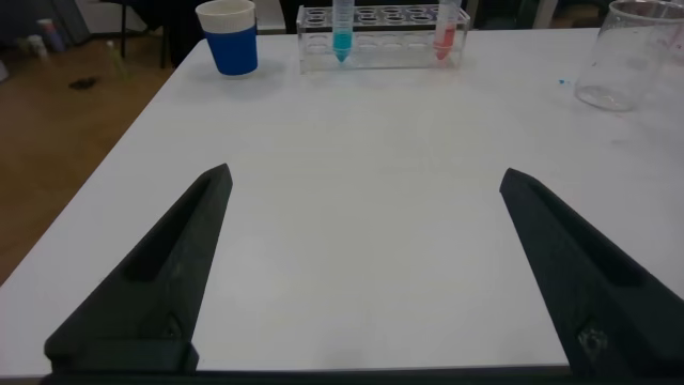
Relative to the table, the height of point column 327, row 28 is 53 mm.
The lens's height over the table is 224 mm.
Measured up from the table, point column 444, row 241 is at 0 mm.
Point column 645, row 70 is 55 mm above the table.
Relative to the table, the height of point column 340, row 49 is 31 mm.
